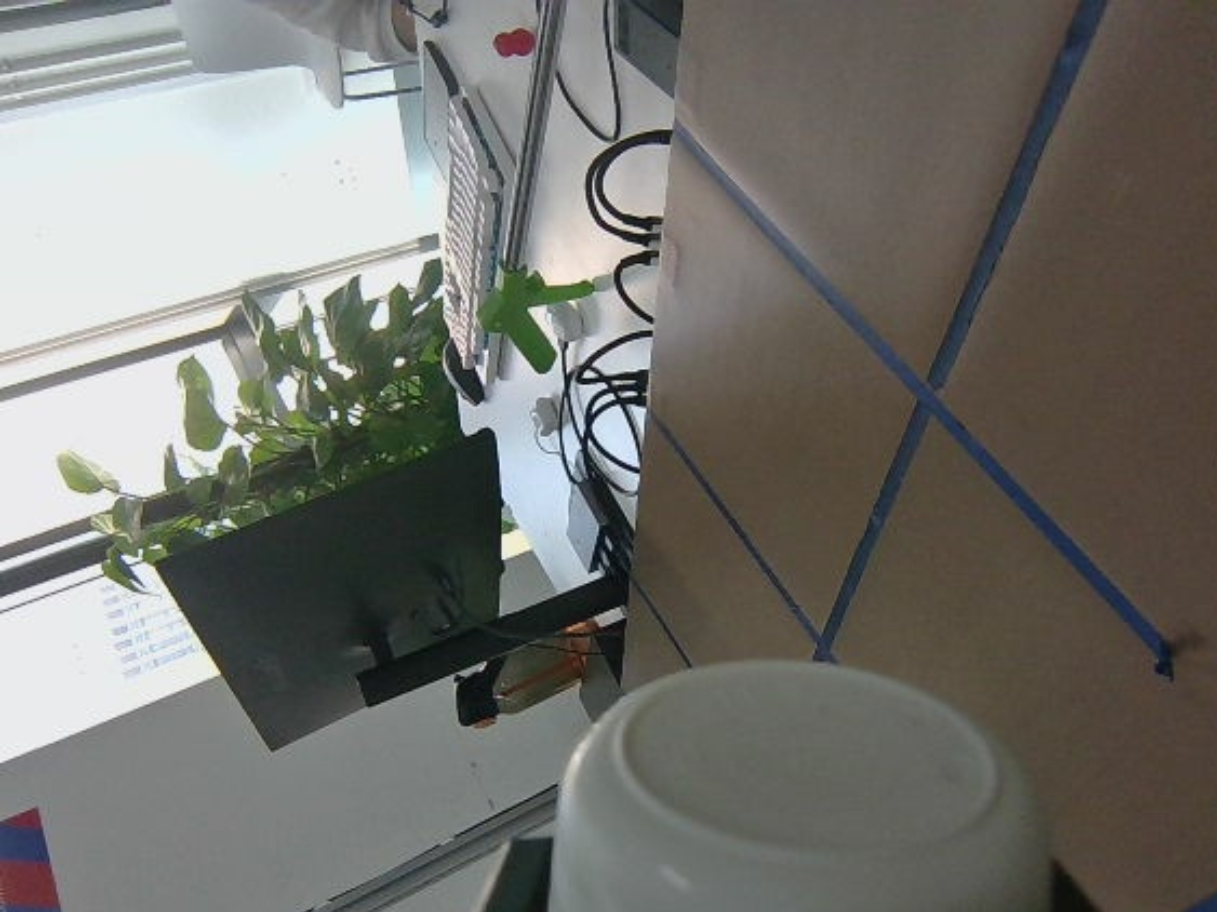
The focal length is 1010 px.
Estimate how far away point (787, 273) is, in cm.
53.8
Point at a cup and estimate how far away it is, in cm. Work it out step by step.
Location: (800, 852)
Edge pixels: (554, 849), (1047, 849)
Apparent size = 1047 - 554 = 493 px
Real size ≈ 5.9 cm
Distance from the camera = focal length · real size / apparent size = 1010 · 5.9 / 493 = 12.1 cm
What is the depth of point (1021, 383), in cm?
41.7
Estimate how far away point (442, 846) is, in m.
1.246
